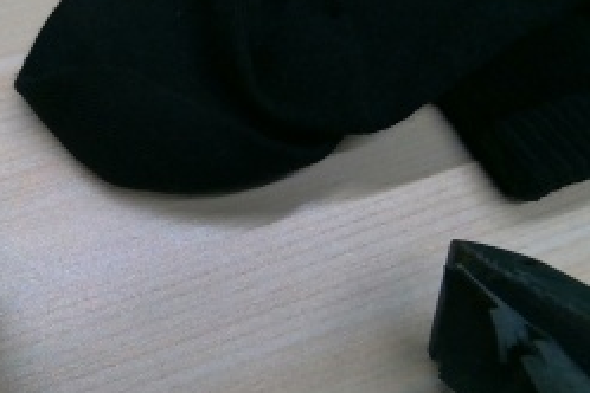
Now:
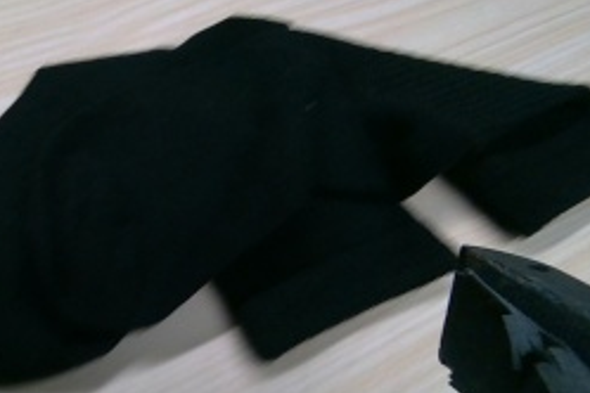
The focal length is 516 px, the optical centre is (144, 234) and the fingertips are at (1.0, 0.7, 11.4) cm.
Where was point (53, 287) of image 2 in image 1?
[250, 74]
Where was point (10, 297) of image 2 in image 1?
[189, 86]
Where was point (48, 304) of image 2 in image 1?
[240, 96]
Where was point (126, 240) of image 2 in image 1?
[339, 35]
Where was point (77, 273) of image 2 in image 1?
[278, 63]
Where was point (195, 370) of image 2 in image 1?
[424, 203]
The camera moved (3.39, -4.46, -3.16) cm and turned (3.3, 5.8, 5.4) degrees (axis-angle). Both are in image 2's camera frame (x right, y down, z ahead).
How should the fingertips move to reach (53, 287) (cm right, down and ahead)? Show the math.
In image 1: (250, 74)
Lens distortion: small
With the camera's turn undone = (250, 74) rotated by (-3.3, -5.8, -5.4) degrees = (182, 101)
Parallax in y = 101 - 287 = -186 px
Pixels from centre = 101 - 234 = -133 px
Depth = (focal length * move down - pixels from centre * move ahead) / parallax = (516 * (-4.46) - (-133) * (-3.16)) / (-186) = (-2301.36 - 420.28) / (-186) = -2721.64 / (-186) = 14.6 cm
Right of the camera = (x - centre x) * depth / focal length = (53 - 144) * 14.6 / 516 = -2.6 cm
Down from the camera = (y - centre y) * depth / focal length = (287 - 234) * 14.6 / 516 = 1.5 cm
From the fingertips = (right, down, depth) - fingertips = (-2.6, 1.5, 14.6) - (1.0, 0.7, 11.4) = (-3.6, 0.8, 3.2) cm
Between the fingers? no
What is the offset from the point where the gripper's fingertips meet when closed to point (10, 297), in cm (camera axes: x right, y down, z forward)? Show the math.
In image 1: (189, 86)
Lens distortion: small
With the camera's turn undone = (189, 86) rotated by (-3.3, -5.8, -5.4) degrees = (124, 117)
Parallax in y = 117 - 297 = -180 px
Pixels from centre = 117 - 234 = -117 px
Depth = (focal length * move down - pixels from centre * move ahead) / parallax = (516 * (-4.46) - (-117) * (-3.16)) / (-180) = (-2301.36 - 369.72) / (-180) = -2671.08 / (-180) = 14.8 cm
Right of the camera = (x - centre x) * depth / focal length = (10 - 144) * 14.8 / 516 = -3.8 cm
Down from the camera = (y - centre y) * depth / focal length = (297 - 234) * 14.8 / 516 = 1.8 cm
From the fingertips = (right, down, depth) - fingertips = (-3.8, 1.8, 14.8) - (1.0, 0.7, 11.4) = (-4.8, 1.1, 3.4) cm
Between the fingers? no
